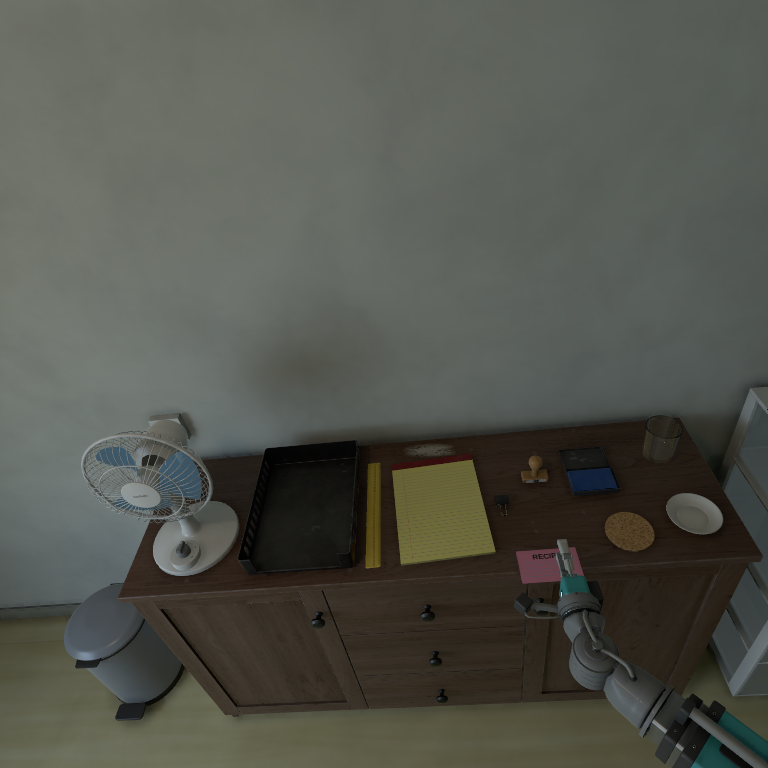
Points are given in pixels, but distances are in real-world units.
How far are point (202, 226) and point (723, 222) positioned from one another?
1.07m

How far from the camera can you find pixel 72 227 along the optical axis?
1.13 metres

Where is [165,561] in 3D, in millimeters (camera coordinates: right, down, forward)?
(-515, 418, 1273)

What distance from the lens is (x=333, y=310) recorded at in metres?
1.25

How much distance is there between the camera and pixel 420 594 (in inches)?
48.49

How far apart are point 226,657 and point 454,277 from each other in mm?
1167

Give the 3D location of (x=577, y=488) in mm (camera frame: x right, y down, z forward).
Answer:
(458, 247, 1278)

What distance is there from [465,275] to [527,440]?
504 mm

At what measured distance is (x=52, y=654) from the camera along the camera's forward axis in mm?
2016

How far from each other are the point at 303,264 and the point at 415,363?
0.37 m

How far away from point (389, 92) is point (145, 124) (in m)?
0.45

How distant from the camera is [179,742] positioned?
1.72 m

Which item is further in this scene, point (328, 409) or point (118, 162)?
point (328, 409)

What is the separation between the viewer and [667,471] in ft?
4.25

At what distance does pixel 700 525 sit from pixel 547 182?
79.6 cm

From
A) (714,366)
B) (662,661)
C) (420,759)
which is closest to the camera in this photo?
(714,366)

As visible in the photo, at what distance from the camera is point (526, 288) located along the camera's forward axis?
1205mm

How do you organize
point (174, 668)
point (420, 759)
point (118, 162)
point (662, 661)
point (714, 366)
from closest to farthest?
point (118, 162), point (714, 366), point (662, 661), point (420, 759), point (174, 668)

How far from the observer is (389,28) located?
35.44 inches

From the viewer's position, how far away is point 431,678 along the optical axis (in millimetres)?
1511

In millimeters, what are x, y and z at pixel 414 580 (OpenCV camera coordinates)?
(66, 427, 1173)

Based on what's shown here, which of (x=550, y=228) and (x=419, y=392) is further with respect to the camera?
(x=419, y=392)

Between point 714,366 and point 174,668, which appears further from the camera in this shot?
point 174,668
